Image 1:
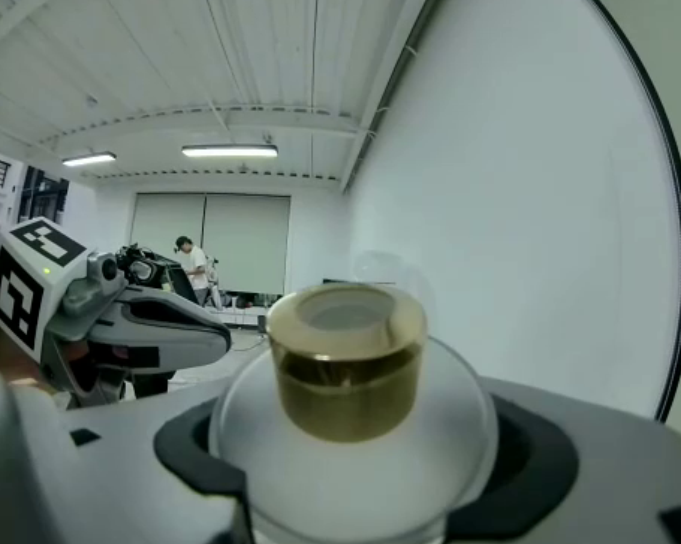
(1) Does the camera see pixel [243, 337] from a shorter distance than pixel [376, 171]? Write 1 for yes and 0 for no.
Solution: 0
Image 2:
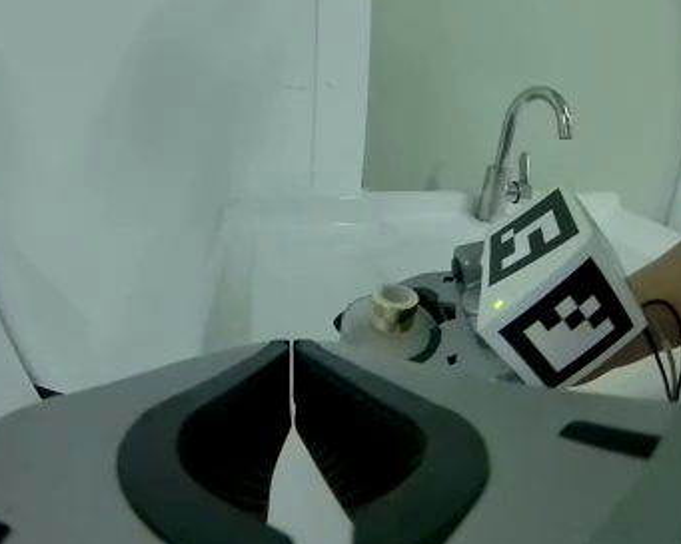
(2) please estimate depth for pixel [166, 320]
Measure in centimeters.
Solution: Approximately 69 cm.
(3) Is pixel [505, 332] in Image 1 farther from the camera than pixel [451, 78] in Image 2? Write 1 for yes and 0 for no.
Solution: 0
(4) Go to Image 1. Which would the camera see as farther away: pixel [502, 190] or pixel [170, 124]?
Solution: Pixel [170, 124].
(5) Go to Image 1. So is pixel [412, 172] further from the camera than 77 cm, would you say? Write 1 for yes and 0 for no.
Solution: 1
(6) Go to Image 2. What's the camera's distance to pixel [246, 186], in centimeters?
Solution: Approximately 54 cm.
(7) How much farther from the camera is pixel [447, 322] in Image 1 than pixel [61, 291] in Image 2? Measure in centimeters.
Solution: 24 cm.
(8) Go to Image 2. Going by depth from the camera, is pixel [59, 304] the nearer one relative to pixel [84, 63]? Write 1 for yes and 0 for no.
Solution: 0
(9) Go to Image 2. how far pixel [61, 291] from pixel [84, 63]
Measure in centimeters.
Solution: Approximately 59 cm.
